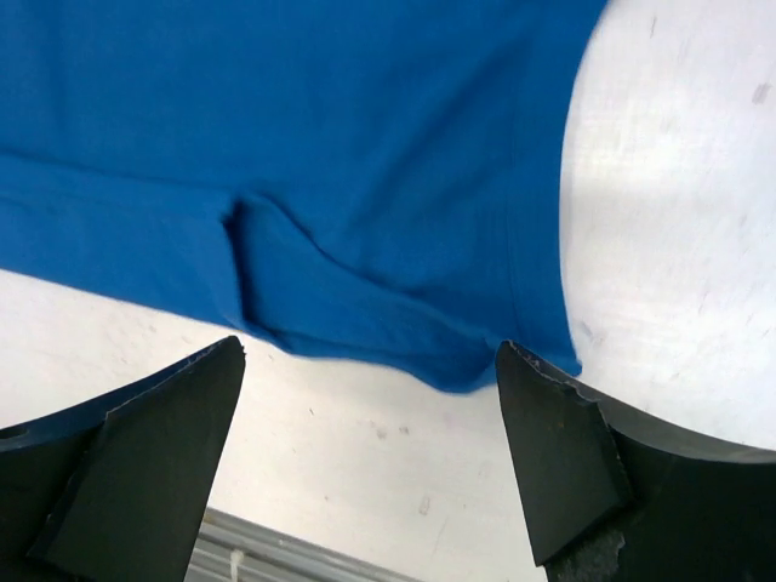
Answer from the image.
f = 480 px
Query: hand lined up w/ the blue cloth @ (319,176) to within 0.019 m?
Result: Nope
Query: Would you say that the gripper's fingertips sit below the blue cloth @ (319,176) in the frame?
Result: Yep
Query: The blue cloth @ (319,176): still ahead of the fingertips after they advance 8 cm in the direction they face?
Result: Yep
